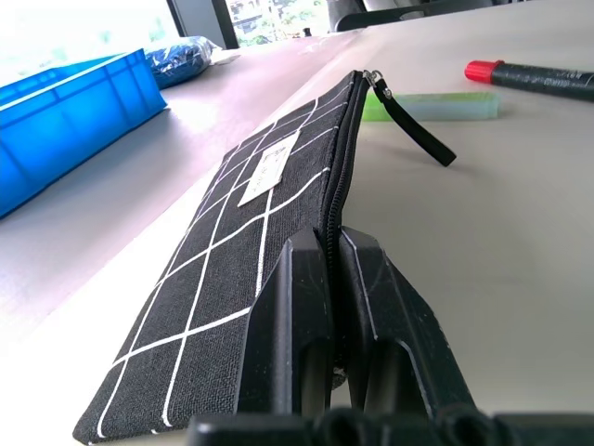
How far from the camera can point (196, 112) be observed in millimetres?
472

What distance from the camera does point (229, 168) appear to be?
0.254m

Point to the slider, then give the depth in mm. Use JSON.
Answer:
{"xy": [371, 77], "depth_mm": 199}

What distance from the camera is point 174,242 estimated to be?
0.238m

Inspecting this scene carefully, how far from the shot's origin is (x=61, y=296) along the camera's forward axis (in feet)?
0.718

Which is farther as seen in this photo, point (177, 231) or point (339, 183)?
point (177, 231)

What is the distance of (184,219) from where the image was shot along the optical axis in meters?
0.259

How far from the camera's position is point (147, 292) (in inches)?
7.89

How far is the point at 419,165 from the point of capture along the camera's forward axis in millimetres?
244

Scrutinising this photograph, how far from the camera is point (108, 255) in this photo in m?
0.243

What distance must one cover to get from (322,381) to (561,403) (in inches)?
4.00

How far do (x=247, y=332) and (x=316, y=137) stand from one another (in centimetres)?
12.4

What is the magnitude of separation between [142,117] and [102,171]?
0.456 ft

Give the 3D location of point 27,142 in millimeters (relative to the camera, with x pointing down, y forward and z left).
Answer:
(-85, 374, 277)

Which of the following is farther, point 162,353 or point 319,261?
point 162,353

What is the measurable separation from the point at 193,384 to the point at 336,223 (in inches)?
2.72

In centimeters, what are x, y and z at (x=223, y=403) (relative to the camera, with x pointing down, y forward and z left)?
(5.2, 10.6, 2.1)

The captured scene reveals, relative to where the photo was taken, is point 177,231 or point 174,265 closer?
point 174,265
